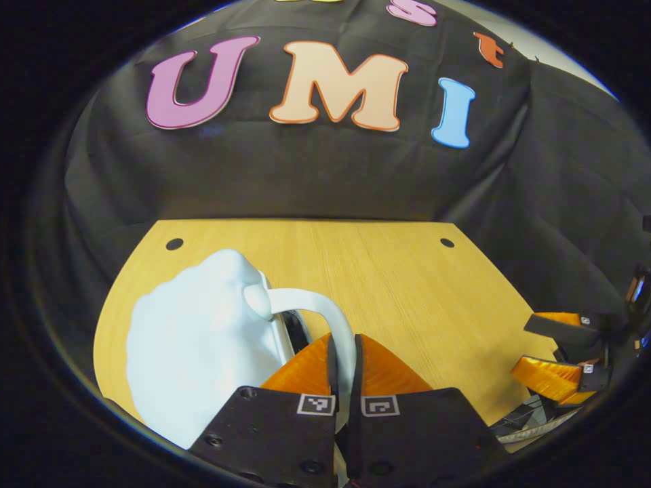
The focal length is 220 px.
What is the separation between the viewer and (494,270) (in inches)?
21.08

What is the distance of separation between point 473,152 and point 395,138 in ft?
1.063

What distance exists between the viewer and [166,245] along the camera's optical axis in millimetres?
514

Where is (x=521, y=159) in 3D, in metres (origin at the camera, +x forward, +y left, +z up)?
(0.542, -0.783, 0.405)

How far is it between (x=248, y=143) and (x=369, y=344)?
1.837ft

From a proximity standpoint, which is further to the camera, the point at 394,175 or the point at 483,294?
the point at 394,175

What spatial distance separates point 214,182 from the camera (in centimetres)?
54.3

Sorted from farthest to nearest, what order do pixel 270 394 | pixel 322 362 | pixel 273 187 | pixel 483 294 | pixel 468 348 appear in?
pixel 273 187, pixel 483 294, pixel 468 348, pixel 322 362, pixel 270 394

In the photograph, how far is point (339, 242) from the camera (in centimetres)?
59.6

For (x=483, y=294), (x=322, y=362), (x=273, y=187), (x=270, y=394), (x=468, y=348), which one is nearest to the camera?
(x=270, y=394)

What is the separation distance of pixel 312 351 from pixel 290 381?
0.034m

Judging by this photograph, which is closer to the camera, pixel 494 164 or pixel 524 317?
pixel 524 317

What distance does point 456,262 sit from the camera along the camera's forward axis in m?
0.559

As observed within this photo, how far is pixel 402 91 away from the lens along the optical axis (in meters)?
0.409

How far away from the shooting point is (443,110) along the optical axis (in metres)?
0.449

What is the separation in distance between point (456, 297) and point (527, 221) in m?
0.641

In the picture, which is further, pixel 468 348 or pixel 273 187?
pixel 273 187

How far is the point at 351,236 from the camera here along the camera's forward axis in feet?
2.061

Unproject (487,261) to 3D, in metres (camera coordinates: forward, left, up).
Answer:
(0.574, -0.538, -0.067)

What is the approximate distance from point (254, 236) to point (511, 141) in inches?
40.38

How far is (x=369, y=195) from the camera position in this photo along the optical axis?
0.651 m

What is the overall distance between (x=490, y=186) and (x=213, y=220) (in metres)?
1.036

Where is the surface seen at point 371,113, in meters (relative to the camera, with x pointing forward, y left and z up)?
(0.455, -0.108, 0.383)
